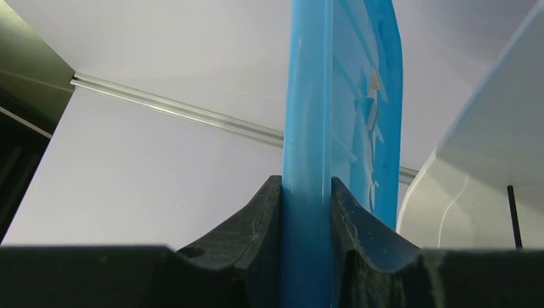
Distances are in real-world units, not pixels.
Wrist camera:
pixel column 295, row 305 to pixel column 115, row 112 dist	35 in
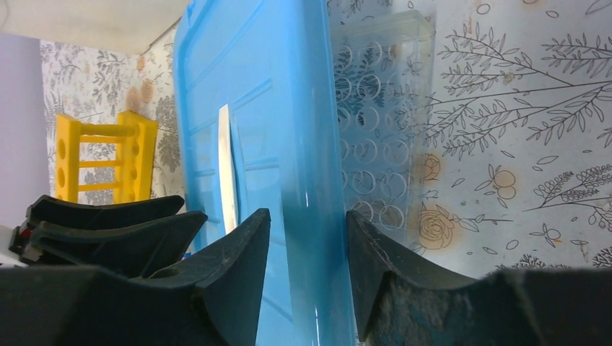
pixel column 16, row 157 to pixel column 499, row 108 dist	33 in
